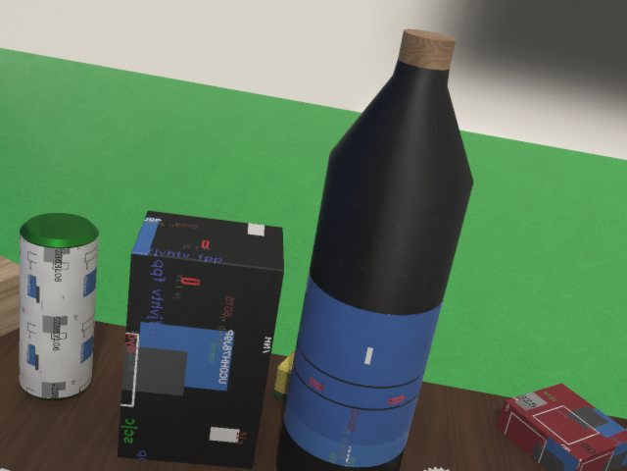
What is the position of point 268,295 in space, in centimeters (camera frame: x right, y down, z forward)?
(-2.8, 3.8, 47.6)

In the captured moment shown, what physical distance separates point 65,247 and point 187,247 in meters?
0.097

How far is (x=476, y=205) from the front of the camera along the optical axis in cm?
356.3

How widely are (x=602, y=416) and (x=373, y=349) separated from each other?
0.870ft

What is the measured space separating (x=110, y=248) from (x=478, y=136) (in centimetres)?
287.4

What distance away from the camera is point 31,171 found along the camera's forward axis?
307.9 cm

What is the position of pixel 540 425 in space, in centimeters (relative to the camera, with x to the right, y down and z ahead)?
(17.7, 14.8, 58.8)

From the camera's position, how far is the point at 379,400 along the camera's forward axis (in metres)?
0.472

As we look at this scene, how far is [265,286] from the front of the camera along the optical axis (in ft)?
1.551

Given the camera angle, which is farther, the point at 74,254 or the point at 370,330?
the point at 74,254

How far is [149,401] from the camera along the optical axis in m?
0.504

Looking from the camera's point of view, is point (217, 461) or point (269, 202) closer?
point (217, 461)

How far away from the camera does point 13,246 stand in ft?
8.095

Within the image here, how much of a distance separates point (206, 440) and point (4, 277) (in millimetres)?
228

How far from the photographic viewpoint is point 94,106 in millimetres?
4040

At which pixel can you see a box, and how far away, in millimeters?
(199, 339), 486 millimeters

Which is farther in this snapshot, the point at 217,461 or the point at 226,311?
the point at 217,461

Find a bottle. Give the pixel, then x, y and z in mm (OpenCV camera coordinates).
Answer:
(378,270), at (38, 20, 435)

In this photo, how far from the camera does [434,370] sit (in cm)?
219.0
